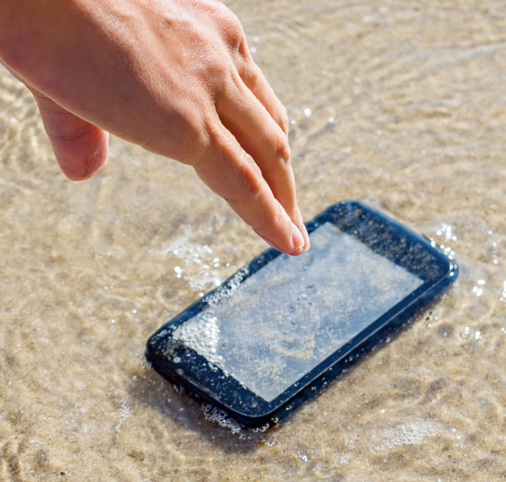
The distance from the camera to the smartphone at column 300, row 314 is 0.325m.
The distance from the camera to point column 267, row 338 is 0.317m.
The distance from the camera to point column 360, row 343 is 0.315m.
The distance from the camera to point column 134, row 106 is 0.233m.
